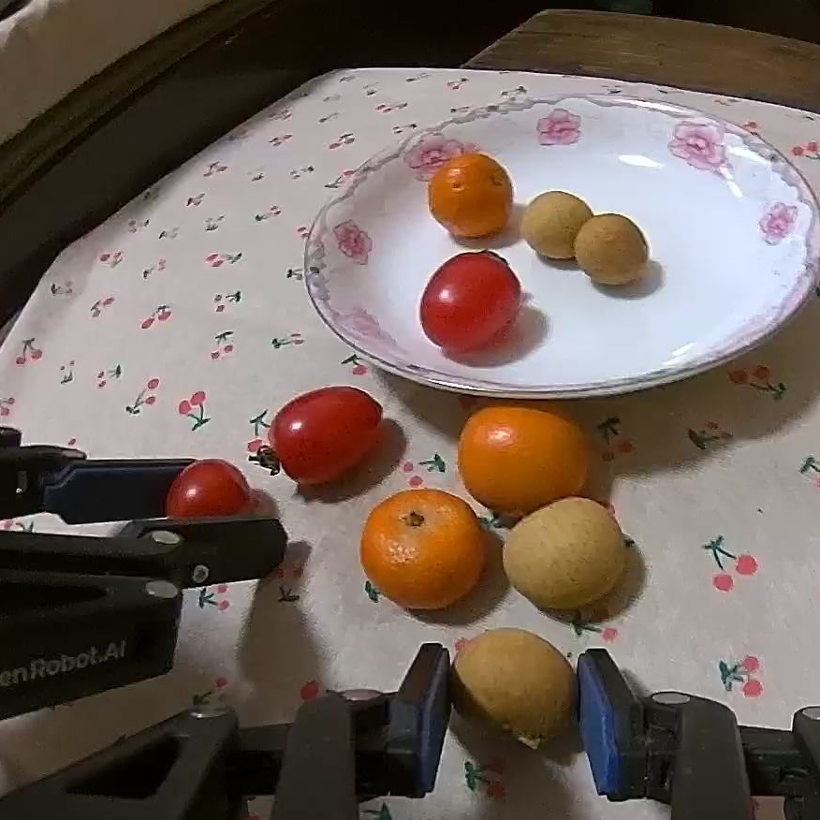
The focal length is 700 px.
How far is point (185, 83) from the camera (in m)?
0.349
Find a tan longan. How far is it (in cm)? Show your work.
Position in the image: (515, 682)
Opposite edges: (494, 726), (540, 638)
Apparent size = sqrt((540 - 494)^2 + (726 - 638)^2) = 99 px
Real size: about 2.0 cm
Distance from the camera = focal length * real size / apparent size = 700 * 2.0 / 99 = 14.1 cm
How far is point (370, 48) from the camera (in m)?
0.473
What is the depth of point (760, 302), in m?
0.210
